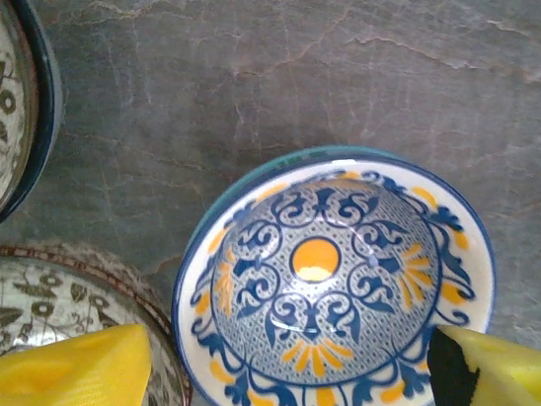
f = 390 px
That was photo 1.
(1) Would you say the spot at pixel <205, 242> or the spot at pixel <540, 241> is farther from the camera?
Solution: the spot at pixel <540, 241>
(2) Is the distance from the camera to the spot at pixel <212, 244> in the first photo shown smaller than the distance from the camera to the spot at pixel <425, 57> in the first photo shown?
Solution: yes
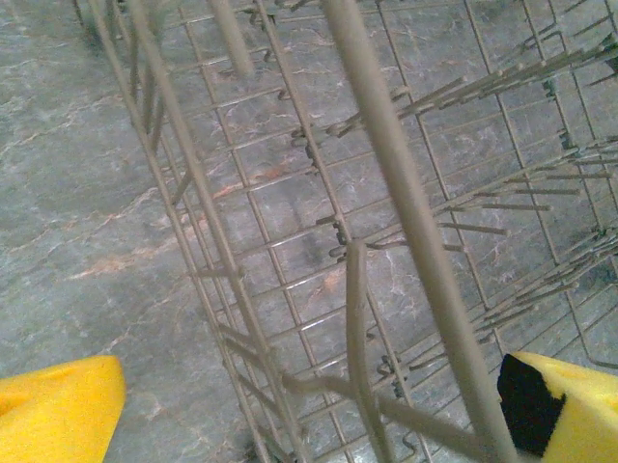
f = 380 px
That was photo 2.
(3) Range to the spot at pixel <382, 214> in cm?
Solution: around 34.2 centimetres
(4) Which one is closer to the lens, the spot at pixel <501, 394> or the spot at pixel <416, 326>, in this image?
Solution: the spot at pixel <501, 394>
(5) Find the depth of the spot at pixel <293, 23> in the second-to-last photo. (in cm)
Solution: around 17.5 centimetres
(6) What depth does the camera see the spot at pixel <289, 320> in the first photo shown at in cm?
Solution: around 18.8 centimetres
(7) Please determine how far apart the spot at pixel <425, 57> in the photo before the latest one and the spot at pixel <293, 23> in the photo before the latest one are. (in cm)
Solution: around 6.6 centimetres
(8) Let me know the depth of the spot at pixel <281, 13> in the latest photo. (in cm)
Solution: around 32.9 centimetres
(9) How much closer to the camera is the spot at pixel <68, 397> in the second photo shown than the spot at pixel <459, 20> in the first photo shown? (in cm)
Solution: 10.6 centimetres
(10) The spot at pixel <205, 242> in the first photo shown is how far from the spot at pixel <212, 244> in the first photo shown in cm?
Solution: around 0.5 centimetres
